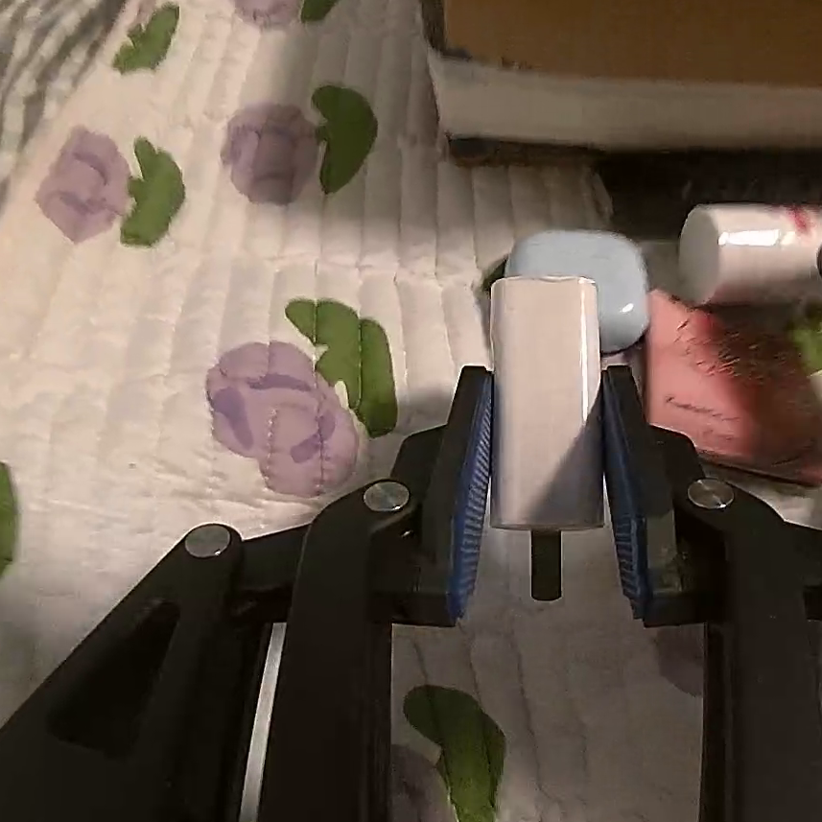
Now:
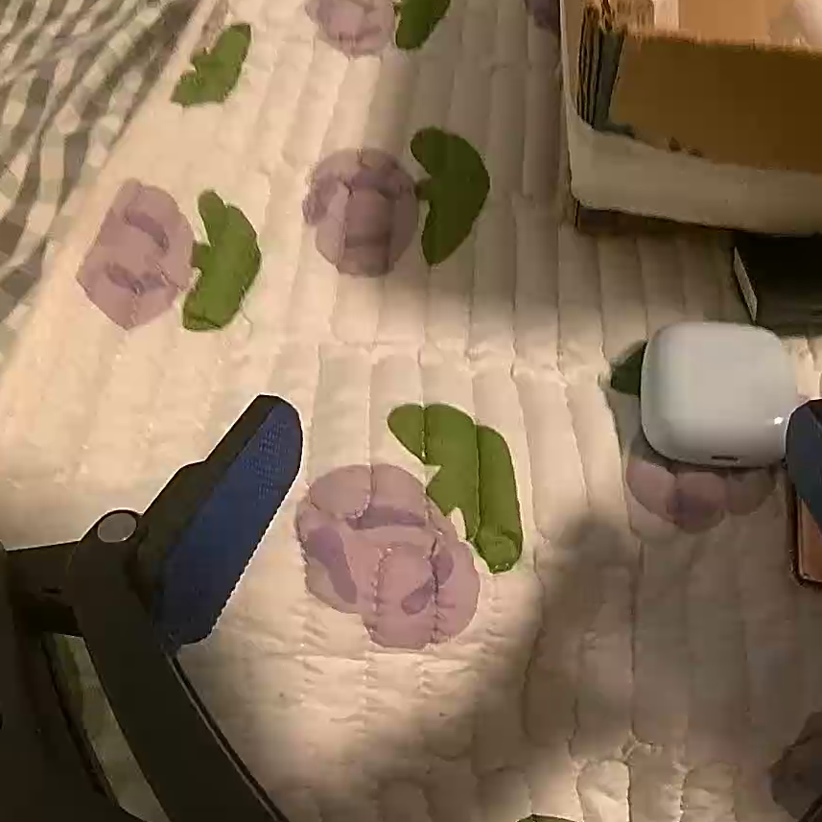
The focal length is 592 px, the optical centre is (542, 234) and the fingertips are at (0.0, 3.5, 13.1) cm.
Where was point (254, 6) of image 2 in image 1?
out of view
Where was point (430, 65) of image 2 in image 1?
[330, 34]
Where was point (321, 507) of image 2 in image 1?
[227, 374]
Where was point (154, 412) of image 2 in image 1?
[95, 309]
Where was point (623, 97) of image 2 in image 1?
[453, 24]
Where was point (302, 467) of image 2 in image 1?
[213, 348]
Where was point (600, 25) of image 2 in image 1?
out of view
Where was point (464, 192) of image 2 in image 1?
[356, 134]
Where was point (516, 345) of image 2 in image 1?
[399, 258]
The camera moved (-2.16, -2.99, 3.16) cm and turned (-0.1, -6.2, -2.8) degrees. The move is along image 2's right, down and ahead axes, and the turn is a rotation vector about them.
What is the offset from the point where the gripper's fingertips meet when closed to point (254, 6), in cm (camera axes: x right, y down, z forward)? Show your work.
In image 1: out of view, so can't triangulate
Depth ≈ 22.1 cm
Right of the camera ≈ -12.5 cm
Down from the camera ≈ -9.9 cm
From the fingertips = (right, down, depth) - fingertips = (-12.5, -9.9, 22.1) - (0.0, 3.5, 13.1) = (-12.5, -13.4, 9.0) cm
Would closing now pinch that exact spot? no
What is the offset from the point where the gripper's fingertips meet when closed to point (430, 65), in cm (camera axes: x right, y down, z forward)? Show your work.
In image 1: (330, 34)
Lens distortion: too large to triangulate
Depth ≈ 23.4 cm
Right of the camera ≈ -4.6 cm
Down from the camera ≈ -7.0 cm
From the fingertips = (right, down, depth) - fingertips = (-4.6, -7.0, 23.4) - (0.0, 3.5, 13.1) = (-4.6, -10.5, 10.3) cm
Would closing now pinch that exact spot? no
